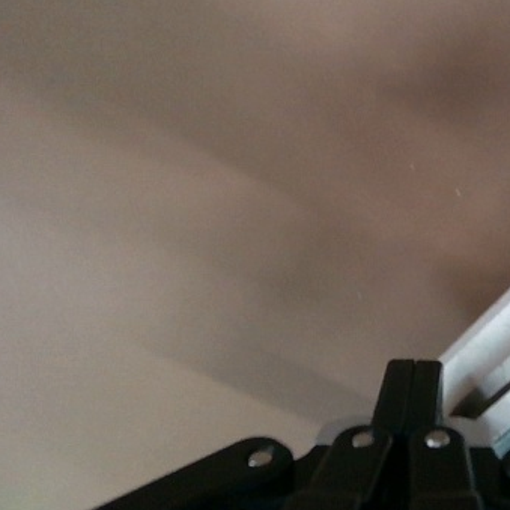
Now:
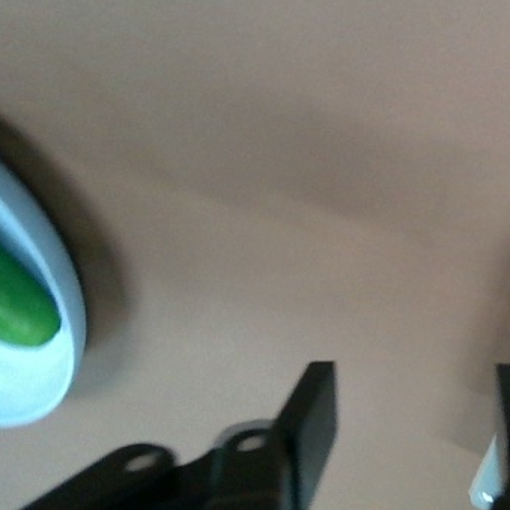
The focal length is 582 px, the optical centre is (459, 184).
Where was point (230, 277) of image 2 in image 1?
[12, 131]
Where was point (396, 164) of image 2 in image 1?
[271, 47]
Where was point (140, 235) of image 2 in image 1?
out of view
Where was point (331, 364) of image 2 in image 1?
on the gripper
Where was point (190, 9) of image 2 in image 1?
out of view
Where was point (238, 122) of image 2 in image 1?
out of view
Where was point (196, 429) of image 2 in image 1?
out of view
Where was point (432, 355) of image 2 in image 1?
[253, 271]
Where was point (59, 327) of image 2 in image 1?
out of view
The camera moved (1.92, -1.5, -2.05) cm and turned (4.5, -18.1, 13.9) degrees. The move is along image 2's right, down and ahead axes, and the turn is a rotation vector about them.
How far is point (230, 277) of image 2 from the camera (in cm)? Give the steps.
Match in image 1: (12, 131)
Lens distortion: too large to triangulate
Estimated depth ≈ 29.8 cm
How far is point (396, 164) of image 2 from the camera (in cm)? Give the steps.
Match in image 1: (271, 47)
Lens distortion: small
With the camera's turn undone = (271, 47) rotated by (-4.5, 18.1, -13.9) degrees = (441, 125)
Parallax in x = 441 − 396 = 45 px
Pixels from centre = 441 − 459 = -18 px
Depth = (focal length × move right − pixels from centre × move ahead) ÷ parallax = (582 × 1.92 − (-18) × (-2.05)) ÷ 45 = (1117.44 − 36.9) ÷ 45 = 1080.54 ÷ 45 = 24.0 cm
